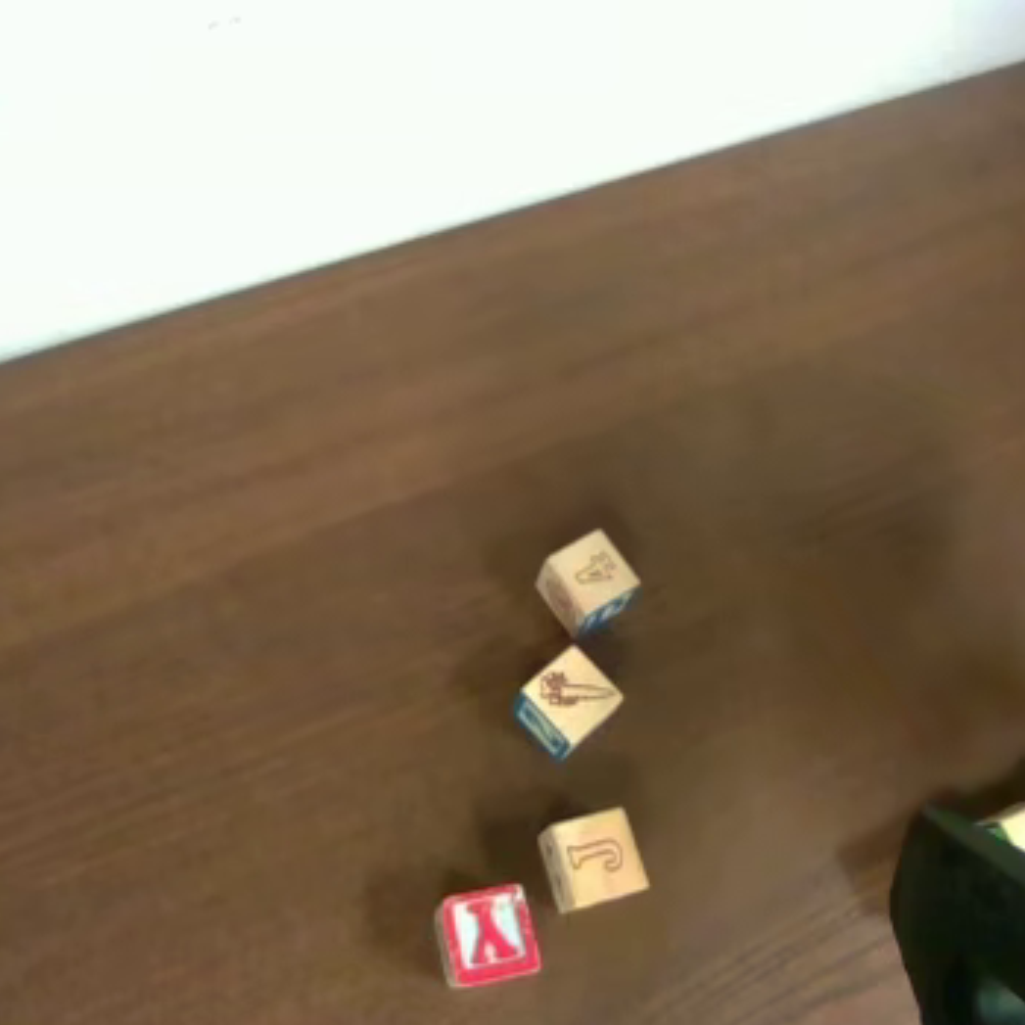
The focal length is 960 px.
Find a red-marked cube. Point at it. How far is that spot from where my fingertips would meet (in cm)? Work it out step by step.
Where the fingertips would meet: pixel (424, 868), depth ≈ 9.5 cm
Red-marked cube: pixel (486, 935), depth ≈ 33.9 cm
Forward = object depth − fingertip depth = 33.9 − 9.5 = 24.4 cm
Right of the fingertips ≈ 2.0 cm
Down from the fingertips ≈ 11.1 cm
Straight-line distance = √(forward² + right² + down²) = √(24.4² + 2.0² + 11.1²) = 26.9 cm
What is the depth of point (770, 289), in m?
0.535
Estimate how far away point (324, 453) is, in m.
0.462
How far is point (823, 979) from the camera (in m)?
0.370
